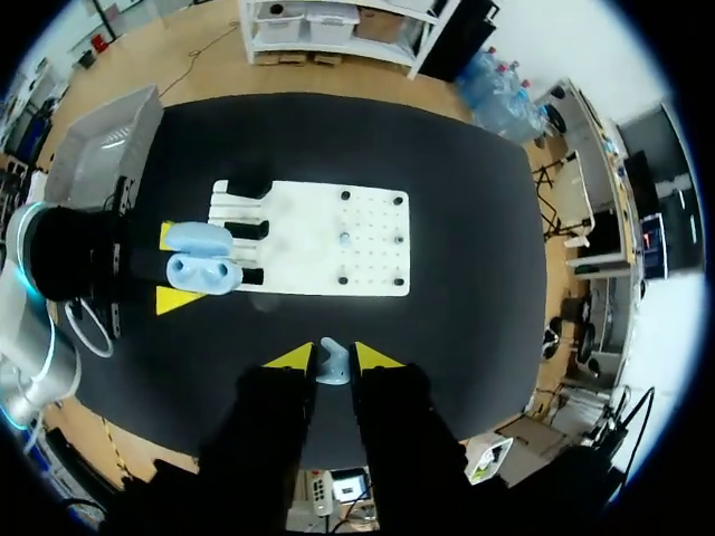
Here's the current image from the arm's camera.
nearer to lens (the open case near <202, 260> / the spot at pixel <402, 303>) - The open case near <202, 260>.
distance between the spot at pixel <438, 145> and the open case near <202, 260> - 420 millimeters.
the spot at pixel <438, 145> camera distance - 376 millimeters.
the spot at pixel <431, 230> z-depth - 357 millimeters.
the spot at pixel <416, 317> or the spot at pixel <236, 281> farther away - The spot at pixel <416, 317>.
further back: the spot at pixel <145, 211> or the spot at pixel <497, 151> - The spot at pixel <497, 151>.
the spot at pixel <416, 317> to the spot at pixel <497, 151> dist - 413 millimeters.
